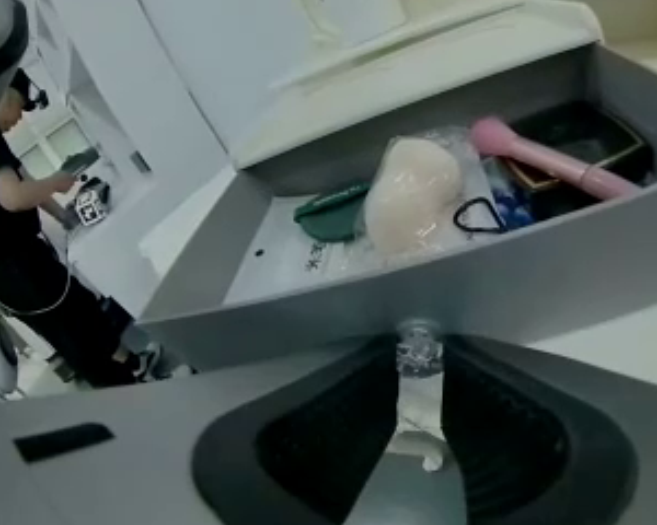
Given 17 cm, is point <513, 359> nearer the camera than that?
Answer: yes
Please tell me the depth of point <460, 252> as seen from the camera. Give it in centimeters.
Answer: 9.4 cm
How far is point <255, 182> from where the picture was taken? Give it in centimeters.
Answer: 23.2 cm
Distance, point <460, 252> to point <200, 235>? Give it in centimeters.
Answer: 15.2 cm
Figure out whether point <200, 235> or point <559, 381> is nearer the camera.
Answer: point <559, 381>
